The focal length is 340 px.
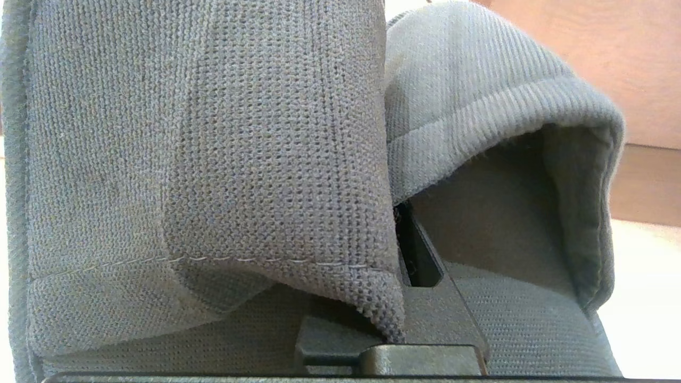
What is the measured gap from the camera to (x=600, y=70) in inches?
41.84

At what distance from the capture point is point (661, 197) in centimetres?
106.7

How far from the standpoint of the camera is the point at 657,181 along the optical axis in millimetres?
1117

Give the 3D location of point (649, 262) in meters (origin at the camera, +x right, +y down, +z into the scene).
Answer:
(0.813, 0.186, 0.900)

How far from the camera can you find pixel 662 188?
1092 millimetres

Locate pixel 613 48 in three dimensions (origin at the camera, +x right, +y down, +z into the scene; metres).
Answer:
(0.802, -0.425, 1.007)

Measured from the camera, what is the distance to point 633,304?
0.816 m

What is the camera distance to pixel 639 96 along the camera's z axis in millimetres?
1113

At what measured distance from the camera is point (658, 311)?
80.2 centimetres

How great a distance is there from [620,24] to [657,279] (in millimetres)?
704

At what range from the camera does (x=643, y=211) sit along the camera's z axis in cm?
102.5

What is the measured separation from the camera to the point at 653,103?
1.127 m

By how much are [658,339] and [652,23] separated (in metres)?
0.846

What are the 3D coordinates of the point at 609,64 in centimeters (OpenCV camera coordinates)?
(81.9, -39.2, 104.6)
